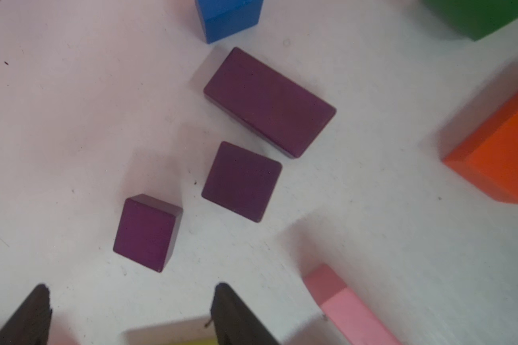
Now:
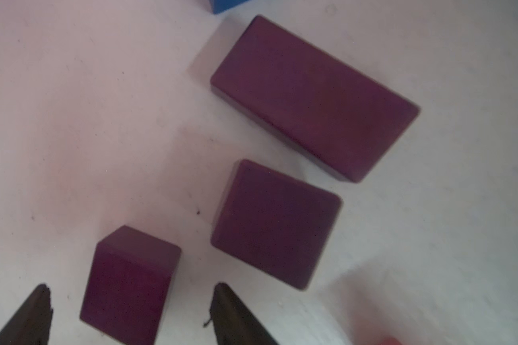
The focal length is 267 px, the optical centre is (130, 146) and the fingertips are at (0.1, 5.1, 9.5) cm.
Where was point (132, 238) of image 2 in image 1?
[148, 199]
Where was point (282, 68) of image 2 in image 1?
[250, 83]
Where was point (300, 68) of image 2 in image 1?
[262, 83]
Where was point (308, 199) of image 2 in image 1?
[262, 164]
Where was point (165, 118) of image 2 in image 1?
[172, 116]
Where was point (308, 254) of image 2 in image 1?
[262, 198]
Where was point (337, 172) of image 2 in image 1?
[286, 151]
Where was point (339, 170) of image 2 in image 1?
[287, 150]
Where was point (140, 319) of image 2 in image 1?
[154, 248]
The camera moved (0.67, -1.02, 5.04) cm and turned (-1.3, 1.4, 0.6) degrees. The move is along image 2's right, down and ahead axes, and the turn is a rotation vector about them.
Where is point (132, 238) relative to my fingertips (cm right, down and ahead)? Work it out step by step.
Match in image 1: (148, 199)
Lens distortion: small
Corrected for the turn = (148, 199) rotated by (1.3, -1.4, -0.6) degrees = (142, 193)
Parallax in y = 193 - 238 = -45 px
Pixels from centre = 193 - 146 = 47 px
Depth = (focal length * move down - pixels from centre * move ahead) / parallax = (267 * (-1.02) - 47 * 5.04) / (-45) = (-272.34 - 236.88) / (-45) = -509.22 / (-45) = 11.3 cm
Right of the camera: about 0.1 cm
Down from the camera: about 3.6 cm
From the fingertips = (right, down, depth) - fingertips = (0.1, 3.6, 11.3) - (0.1, 5.1, 9.5) = (0.0, -1.5, 1.8) cm
If I closed now, would that point be between the fingertips? no
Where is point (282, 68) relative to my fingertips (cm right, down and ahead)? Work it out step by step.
Match in image 1: (250, 83)
Lens distortion: small
Corrected for the turn = (250, 83) rotated by (1.3, -1.4, -0.6) degrees = (242, 76)
Parallax in x = 242 - 282 = -40 px
Pixels from centre = 242 - 130 = 112 px
Depth = (focal length * move right - pixels from centre * move ahead) / parallax = (267 * 0.67 - 112 * 5.04) / (-40) = (178.89 - 564.48) / (-40) = -385.59 / (-40) = 9.6 cm
Right of the camera: about 5.5 cm
Down from the camera: about -2.6 cm
From the fingertips = (right, down, depth) - fingertips = (5.5, -2.6, 9.6) - (0.1, 5.1, 9.5) = (5.4, -7.7, 0.1) cm
If I closed now, would that point be between the fingertips? no
